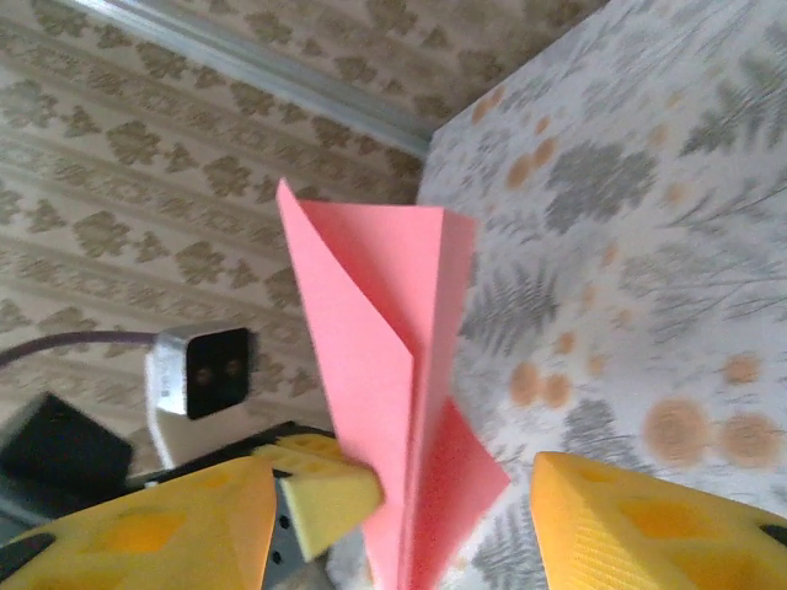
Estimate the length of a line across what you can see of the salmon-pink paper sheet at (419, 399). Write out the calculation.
Physical size ≈ 14.7 cm
Opposite edges: (373, 206), (456, 549)
Size in the image = sqrt((456 - 373)^2 + (549 - 206)^2) = 353 px
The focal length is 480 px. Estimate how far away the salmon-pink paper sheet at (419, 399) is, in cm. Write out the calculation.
Distance from the camera = focal length * physical size / size in the image = 480 * 14.7 / 353 = 20.0 cm
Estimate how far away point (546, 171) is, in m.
0.48
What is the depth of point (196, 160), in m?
0.73
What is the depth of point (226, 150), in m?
0.75
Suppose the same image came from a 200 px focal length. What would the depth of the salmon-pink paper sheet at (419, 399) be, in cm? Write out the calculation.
Distance from the camera = focal length * physical size / size in the image = 200 * 14.7 / 353 = 8.3 cm
